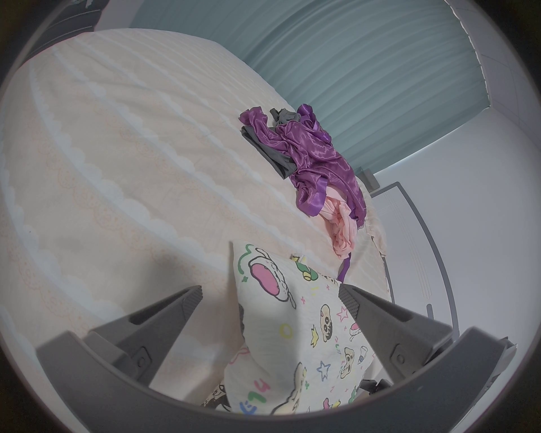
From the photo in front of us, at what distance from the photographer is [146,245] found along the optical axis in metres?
0.091

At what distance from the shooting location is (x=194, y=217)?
0.132 meters

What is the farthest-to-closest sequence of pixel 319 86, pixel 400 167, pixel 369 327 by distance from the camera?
pixel 400 167 → pixel 319 86 → pixel 369 327

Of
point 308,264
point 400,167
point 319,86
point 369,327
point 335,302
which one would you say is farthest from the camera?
point 400,167

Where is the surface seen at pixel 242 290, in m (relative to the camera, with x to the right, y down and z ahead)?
(-0.020, 0.057, 0.104)

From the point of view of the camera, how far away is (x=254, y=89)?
1.562 ft

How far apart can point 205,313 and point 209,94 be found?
1.214 ft

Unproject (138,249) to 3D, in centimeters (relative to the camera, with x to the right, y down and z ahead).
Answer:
(-9.8, 2.4, 8.6)

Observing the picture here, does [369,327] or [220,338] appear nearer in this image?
[369,327]

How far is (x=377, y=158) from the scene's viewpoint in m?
1.377

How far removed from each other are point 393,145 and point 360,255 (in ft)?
5.078

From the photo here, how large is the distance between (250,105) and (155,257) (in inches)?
17.37

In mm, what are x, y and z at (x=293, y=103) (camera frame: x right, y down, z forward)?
(219, -1022, 1107)

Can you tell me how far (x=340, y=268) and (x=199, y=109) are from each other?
433mm

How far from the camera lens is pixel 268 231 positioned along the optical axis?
0.199 m

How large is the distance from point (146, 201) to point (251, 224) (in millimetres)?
117

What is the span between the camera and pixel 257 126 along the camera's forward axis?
272 mm

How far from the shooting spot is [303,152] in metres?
0.309

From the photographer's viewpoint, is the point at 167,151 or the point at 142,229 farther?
the point at 167,151

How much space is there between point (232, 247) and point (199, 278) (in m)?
0.047

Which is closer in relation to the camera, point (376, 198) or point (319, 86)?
point (319, 86)

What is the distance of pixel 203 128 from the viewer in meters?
0.187

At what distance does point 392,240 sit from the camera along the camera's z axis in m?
1.027
